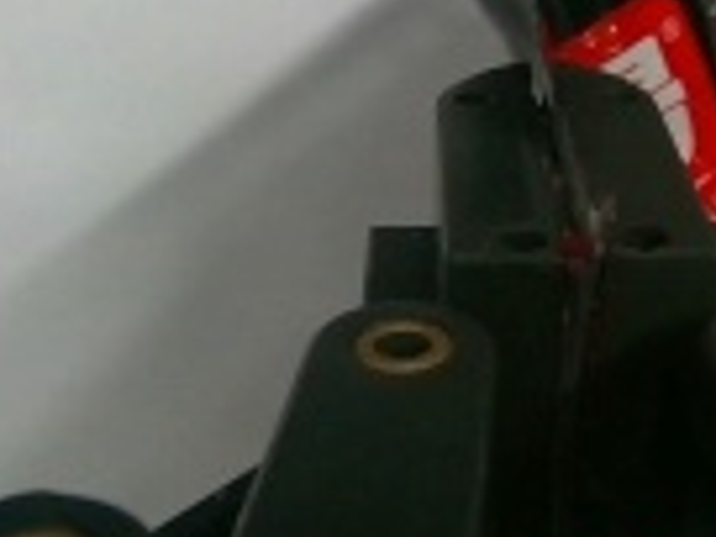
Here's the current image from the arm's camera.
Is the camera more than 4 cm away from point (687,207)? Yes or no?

yes

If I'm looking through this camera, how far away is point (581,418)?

approx. 8.3 cm

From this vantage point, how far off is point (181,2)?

approx. 19.9 cm

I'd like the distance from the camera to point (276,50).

approx. 19.6 cm

